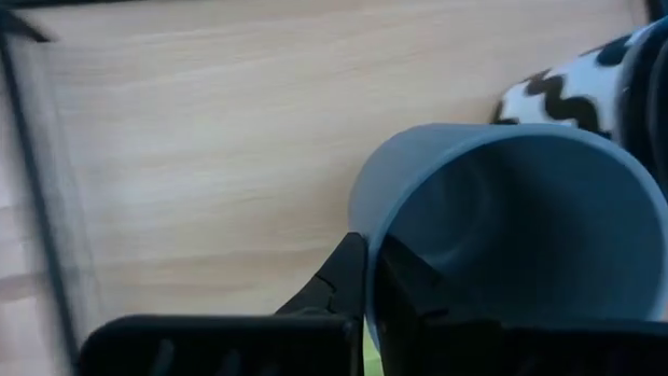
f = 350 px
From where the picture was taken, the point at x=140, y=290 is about 183 millimetres away.
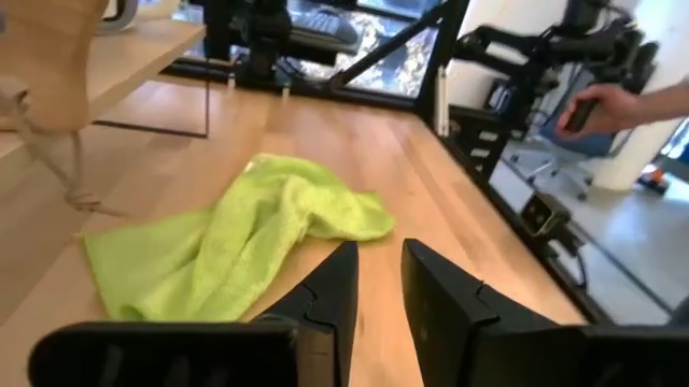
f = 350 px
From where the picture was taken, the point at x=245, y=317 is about 253 millimetres away.
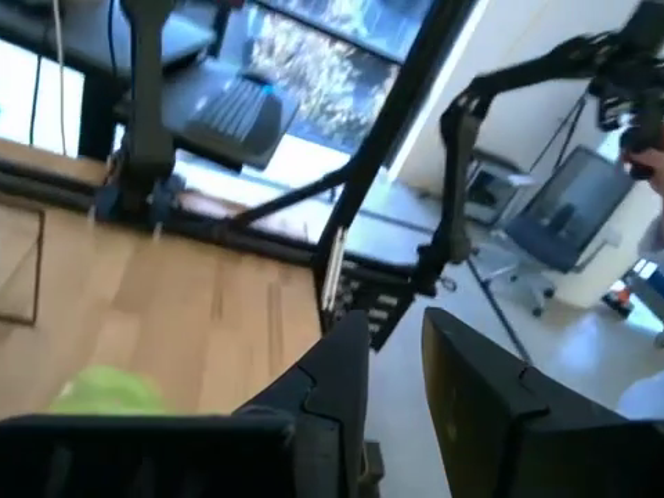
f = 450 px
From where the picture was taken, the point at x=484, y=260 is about 3945 millimetres away.
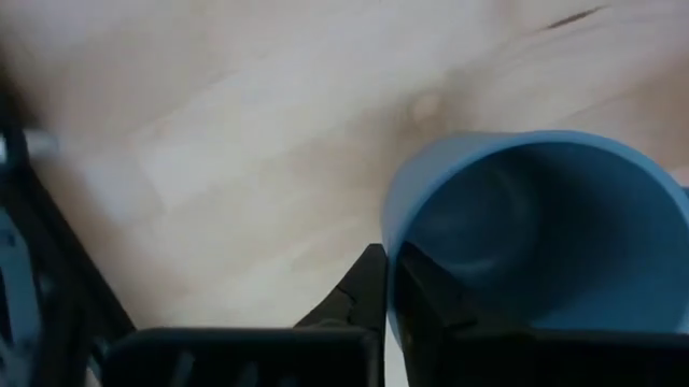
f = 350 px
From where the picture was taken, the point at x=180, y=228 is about 187 millimetres away.
